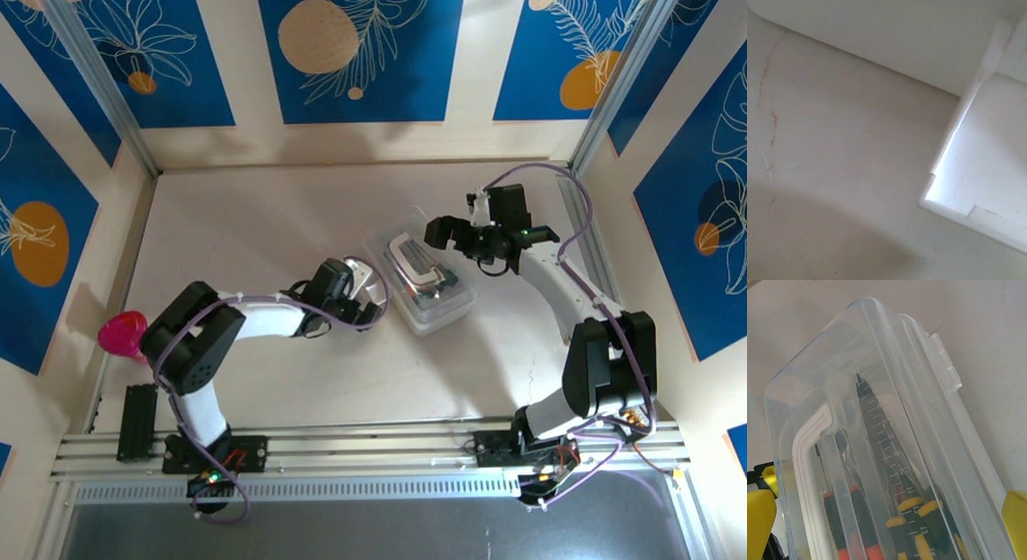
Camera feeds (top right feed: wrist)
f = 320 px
**Work out how far the box wall at [887, 13] is from the camera's viewpoint. Answer in a sentence.**
The z-distance from the camera to the box wall at [887, 13] is 3.7 inches.

**how far pixel [984, 135] from the box wall at [887, 13]
Answer in a sentence.**
The Euclidean distance from pixel [984, 135] to the box wall at [887, 13] measures 1.8 inches.

**Who is nearer to the camera, pixel [984, 135] or pixel [838, 150]? Answer in a sentence.**
Of pixel [984, 135] and pixel [838, 150], the lower depth value goes to pixel [984, 135].

**Depth check: is pixel [961, 164] in front of pixel [913, 209] from the camera's point of view?**
Yes.

**Where along the depth axis is pixel [958, 161], counting from the camera? Answer in a sentence.**
Pixel [958, 161] lies at roughly 3.0 inches from the camera.

**Pixel [996, 5] vs pixel [859, 192], which is nearer the lens? Answer in a sentence.**
Depth-wise, of pixel [996, 5] and pixel [859, 192], the nearer is pixel [996, 5].

